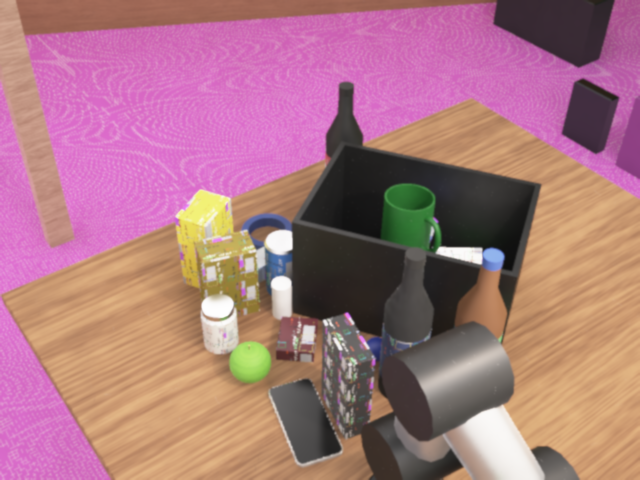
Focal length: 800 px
Please report the distance between the lens and the jar located at column 219, row 324. (Unit: feet) Format: JSON
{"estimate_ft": 4}
Depth check: is the cylinder located at column 281, row 297 in front of pixel column 82, row 5 from the camera's point of view? Format: JSON
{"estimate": true}
Give me the depth of the phone located at column 305, row 422. (Unit: feet) Format: JSON
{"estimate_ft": 4}
Tell me the distance from the viewpoint to pixel column 275, row 218. (Unit: feet) Format: JSON
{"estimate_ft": 5}
I want to know how far the box located at column 346, row 374 is from the camera. (Unit: feet) Format: JSON
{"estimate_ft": 4}
What distance is pixel column 254, row 352 from the camera at, in feet? Format: JSON
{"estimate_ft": 4}
